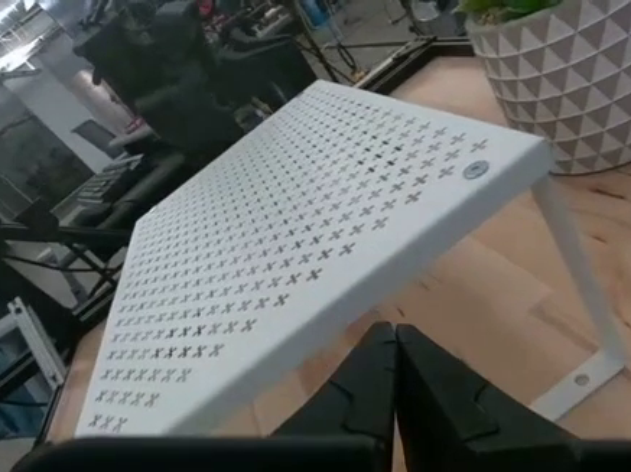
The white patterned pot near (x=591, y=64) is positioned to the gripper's right.
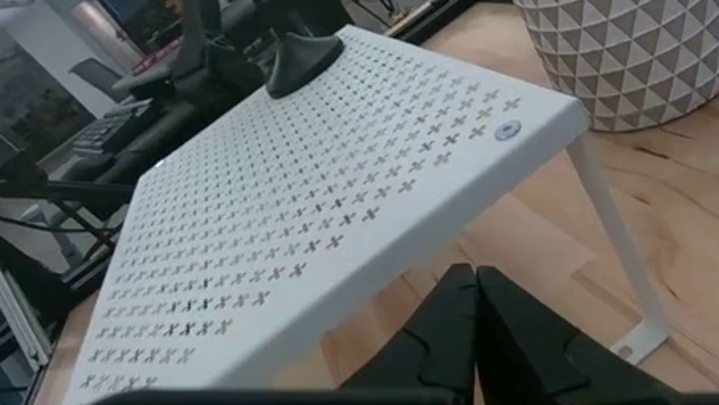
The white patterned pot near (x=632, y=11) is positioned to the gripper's right.
